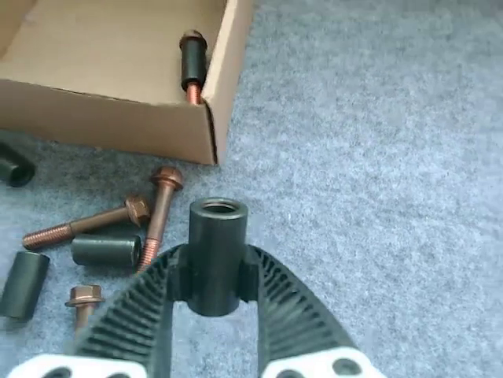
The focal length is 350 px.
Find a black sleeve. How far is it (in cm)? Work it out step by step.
Position in the image: (214, 252)
Edge pixels: (214, 316), (219, 197)
Size in the image = √((219 − 214)² + (316 − 197)²) = 119 px
Physical size ≈ 4.0 cm
Distance = focal length × physical size ÷ size in the image = 350 × 4.0 ÷ 119 = 11.8 cm
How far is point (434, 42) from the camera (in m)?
0.274
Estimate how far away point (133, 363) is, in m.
0.076
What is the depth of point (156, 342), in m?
0.083
